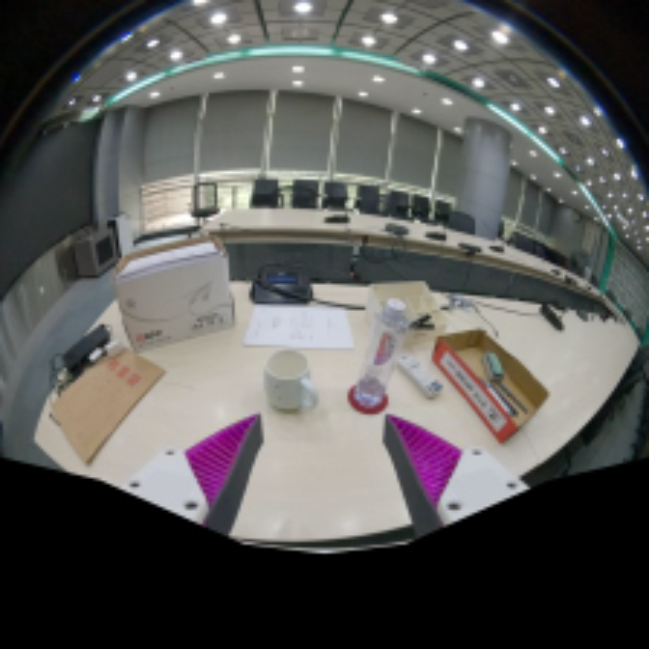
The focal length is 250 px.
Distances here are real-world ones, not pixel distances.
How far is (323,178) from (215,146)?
2.350 meters

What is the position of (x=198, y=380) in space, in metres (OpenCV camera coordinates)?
(-0.291, 0.132, 0.516)

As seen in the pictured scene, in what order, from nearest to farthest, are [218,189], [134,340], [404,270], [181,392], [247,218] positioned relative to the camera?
[181,392]
[134,340]
[247,218]
[404,270]
[218,189]

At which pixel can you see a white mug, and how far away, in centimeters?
(288, 380), 43.0 centimeters

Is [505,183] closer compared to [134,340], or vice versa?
[134,340]

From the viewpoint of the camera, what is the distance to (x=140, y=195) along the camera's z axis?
342.0cm

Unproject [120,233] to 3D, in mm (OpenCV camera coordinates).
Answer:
(-3336, -1457, 2830)

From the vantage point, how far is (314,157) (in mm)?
4368

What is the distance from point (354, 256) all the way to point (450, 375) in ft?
6.182

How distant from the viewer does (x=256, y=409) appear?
47.8cm

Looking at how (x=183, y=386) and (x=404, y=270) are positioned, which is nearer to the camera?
(x=183, y=386)

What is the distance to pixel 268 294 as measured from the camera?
83.2 cm

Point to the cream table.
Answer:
(320,465)

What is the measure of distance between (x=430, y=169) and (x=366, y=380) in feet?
21.355

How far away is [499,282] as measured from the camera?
2.801 metres

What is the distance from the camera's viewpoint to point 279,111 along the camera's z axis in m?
3.568

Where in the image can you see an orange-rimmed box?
(488,380)

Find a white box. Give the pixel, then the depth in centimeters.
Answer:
(175, 291), 53.7 centimeters

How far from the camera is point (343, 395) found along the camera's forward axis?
53.6cm

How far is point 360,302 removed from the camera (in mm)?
892

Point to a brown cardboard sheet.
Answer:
(108, 401)

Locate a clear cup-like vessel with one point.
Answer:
(386, 340)

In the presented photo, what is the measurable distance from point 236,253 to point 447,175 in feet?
19.616
